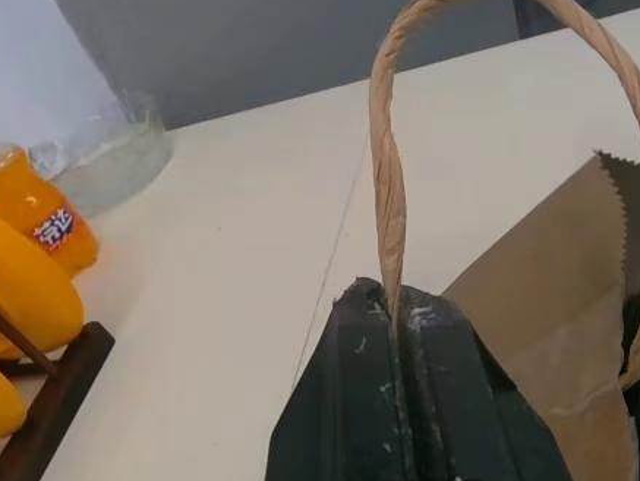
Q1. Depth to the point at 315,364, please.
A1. 7.4 cm

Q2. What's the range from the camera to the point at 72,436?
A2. 37.4 cm

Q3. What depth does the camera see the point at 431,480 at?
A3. 6.0 cm

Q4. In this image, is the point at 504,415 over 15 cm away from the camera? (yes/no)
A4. No

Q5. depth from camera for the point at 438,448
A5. 6.0 cm

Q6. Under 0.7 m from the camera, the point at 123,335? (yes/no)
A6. Yes

